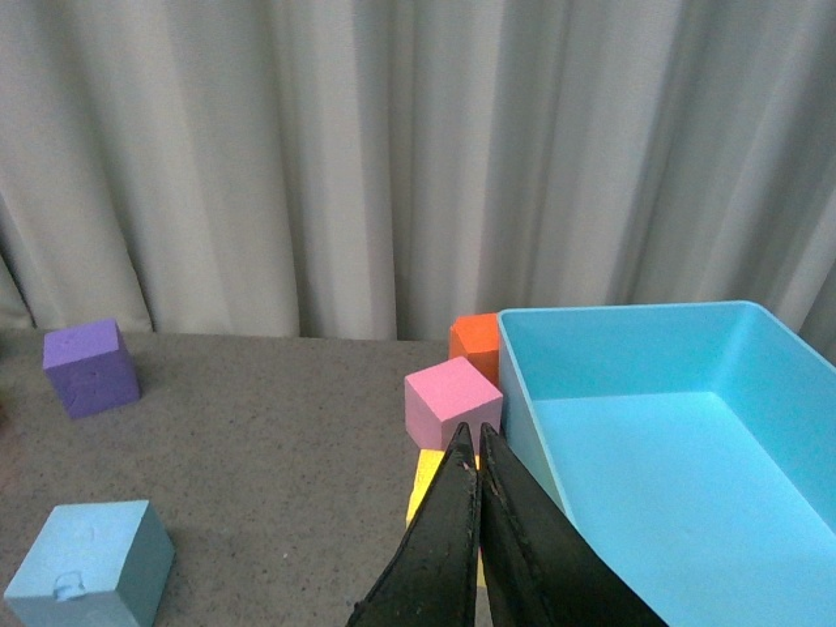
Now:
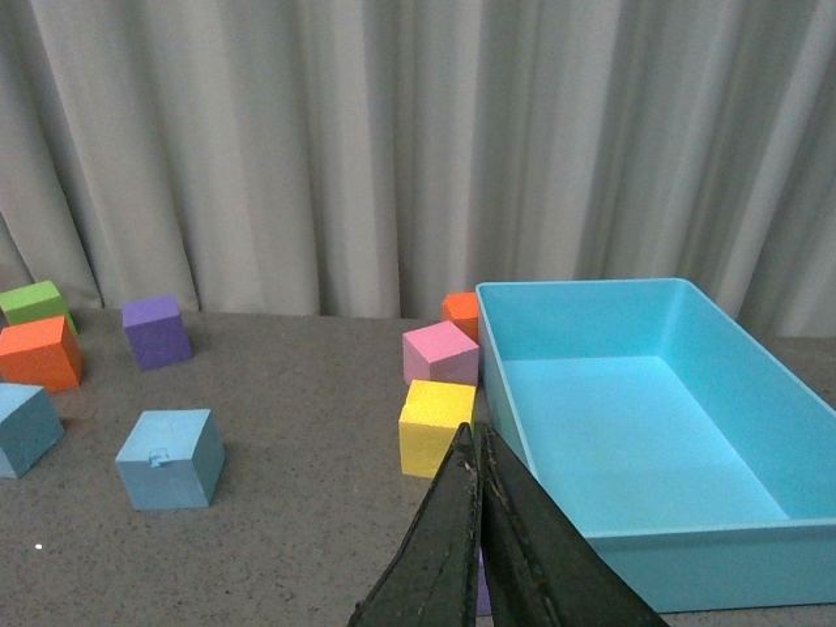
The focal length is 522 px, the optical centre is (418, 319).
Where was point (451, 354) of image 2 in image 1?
[468, 408]
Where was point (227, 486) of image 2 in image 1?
[176, 601]
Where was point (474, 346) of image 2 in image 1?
[497, 395]
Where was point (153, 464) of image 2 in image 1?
[60, 598]
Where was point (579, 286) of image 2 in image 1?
[622, 312]
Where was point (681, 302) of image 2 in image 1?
[748, 329]
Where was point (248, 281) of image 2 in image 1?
[211, 297]
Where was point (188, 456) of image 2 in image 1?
[112, 584]
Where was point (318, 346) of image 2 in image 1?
[297, 381]
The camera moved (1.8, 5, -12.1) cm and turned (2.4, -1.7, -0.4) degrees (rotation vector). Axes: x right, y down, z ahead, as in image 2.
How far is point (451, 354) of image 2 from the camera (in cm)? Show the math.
Same point in image 1: (468, 408)
Lens distortion: small
Corrected for the turn = (468, 408) rotated by (-2.4, 1.7, 0.4) degrees = (483, 431)
Shift in y = 431 - 354 = 77 px
Pixels from centre = 431 - 319 = 112 px
Depth = (focal length × move down - pixels from centre × move ahead) / shift = (522 × 5 - 112 × (-12.1)) / 77 = (2610 - (-1355.2)) / 77 = 3965.2 / 77 = 51.5 cm
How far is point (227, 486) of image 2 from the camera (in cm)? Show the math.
Same point in image 1: (176, 601)
Lens distortion: small
Corrected for the turn = (176, 601) rotated by (-2.4, 1.7, 0.4) degrees = (187, 624)
Shift in y = 624 - 486 = 138 px
Pixels from centre = 624 - 319 = 305 px
Depth = (focal length × move down - pixels from centre × move ahead) / shift = (522 × 5 - 305 × (-12.1)) / 138 = (2610 - (-3690.5)) / 138 = 6300.5 / 138 = 45.7 cm
